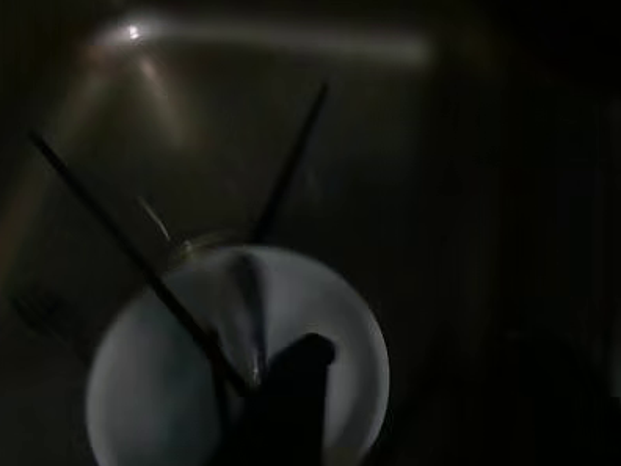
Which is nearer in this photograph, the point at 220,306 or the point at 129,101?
the point at 220,306

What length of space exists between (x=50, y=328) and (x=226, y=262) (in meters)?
0.114

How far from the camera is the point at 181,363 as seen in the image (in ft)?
0.921

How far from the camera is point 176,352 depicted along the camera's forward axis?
0.928 feet

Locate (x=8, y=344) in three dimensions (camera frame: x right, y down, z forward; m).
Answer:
(-0.155, 0.058, 0.342)

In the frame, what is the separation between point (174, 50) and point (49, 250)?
0.500ft

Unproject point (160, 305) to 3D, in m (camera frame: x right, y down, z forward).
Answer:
(-0.066, 0.033, 0.292)

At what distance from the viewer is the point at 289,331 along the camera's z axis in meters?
0.287

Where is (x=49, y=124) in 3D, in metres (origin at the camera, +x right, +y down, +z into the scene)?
(-0.156, -0.065, 0.404)

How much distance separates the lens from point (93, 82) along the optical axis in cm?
42.4

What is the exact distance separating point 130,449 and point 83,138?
0.671 ft

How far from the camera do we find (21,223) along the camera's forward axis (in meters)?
0.377

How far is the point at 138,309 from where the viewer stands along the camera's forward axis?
291 mm

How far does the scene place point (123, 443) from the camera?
0.280 metres

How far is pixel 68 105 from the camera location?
41.3cm

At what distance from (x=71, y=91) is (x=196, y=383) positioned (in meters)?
0.230

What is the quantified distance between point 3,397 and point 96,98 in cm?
19.1

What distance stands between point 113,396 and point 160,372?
2.2cm

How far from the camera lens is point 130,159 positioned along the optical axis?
39.3 centimetres
